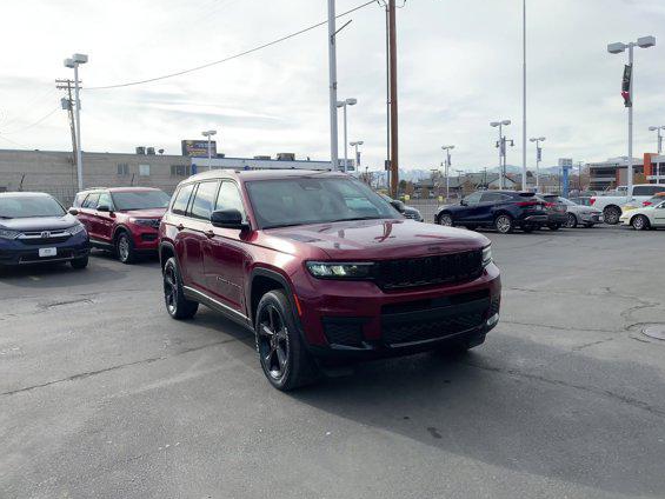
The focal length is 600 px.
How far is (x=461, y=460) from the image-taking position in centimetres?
353

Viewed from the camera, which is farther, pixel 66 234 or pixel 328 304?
pixel 66 234

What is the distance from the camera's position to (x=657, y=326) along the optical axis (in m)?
6.50

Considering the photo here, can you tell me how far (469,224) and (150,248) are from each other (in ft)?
40.8

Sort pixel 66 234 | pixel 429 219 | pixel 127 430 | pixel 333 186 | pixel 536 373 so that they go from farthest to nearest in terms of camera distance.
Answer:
1. pixel 429 219
2. pixel 66 234
3. pixel 333 186
4. pixel 536 373
5. pixel 127 430

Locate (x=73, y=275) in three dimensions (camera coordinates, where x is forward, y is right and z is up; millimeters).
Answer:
(11603, -4947, -505)

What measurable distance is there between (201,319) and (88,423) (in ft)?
10.6

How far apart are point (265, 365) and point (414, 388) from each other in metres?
1.23

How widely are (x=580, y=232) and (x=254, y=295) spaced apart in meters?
18.5

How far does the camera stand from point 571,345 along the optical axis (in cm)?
582

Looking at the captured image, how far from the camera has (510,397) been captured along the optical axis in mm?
4487

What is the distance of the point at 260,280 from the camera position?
16.5 feet

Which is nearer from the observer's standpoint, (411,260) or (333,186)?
(411,260)

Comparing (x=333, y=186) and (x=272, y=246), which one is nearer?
(x=272, y=246)

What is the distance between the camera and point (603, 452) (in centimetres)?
358

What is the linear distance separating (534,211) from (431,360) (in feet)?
52.1

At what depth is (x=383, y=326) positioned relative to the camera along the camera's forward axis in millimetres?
4208

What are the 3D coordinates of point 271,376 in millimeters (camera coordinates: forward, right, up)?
(4904, -494, -1021)

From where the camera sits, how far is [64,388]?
5.01 metres

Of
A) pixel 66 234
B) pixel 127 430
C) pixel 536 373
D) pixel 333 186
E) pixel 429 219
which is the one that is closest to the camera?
pixel 127 430

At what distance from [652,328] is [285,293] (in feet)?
13.7

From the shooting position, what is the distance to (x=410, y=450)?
12.1 feet

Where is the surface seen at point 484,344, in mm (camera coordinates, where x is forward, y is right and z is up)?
(5885, 1477, -921)
